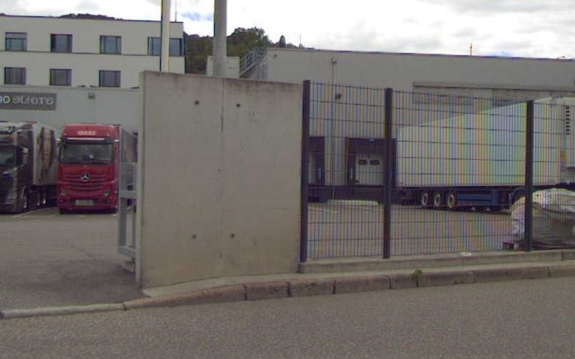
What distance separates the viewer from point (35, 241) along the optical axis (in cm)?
1047

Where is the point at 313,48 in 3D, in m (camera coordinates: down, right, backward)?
(-8.73, 1.76, -48.29)

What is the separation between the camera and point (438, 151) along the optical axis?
31978 millimetres

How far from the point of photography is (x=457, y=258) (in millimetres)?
9369

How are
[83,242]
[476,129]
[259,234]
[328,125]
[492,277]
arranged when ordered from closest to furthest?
[259,234]
[492,277]
[83,242]
[476,129]
[328,125]

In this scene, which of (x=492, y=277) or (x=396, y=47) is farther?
(x=396, y=47)

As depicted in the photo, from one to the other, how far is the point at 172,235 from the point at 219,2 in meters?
2.80

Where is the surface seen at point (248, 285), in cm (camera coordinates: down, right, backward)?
(107, -42, -733)

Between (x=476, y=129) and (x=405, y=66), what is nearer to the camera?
(x=476, y=129)

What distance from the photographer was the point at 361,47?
48.7 m

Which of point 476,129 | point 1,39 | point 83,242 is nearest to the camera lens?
point 83,242

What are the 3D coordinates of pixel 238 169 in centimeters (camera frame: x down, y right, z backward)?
(-11, -55, -782)

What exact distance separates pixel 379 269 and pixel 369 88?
41445 millimetres

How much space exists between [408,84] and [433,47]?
3062mm

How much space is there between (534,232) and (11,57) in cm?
7245

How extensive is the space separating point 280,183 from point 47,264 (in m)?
2.92

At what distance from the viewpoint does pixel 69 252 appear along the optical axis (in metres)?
9.42

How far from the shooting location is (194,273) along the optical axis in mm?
7569

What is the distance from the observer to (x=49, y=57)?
74.3 m

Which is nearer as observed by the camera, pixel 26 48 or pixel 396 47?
pixel 396 47

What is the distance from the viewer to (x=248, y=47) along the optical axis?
5615cm

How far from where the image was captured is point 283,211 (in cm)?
813

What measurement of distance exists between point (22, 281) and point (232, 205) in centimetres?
236
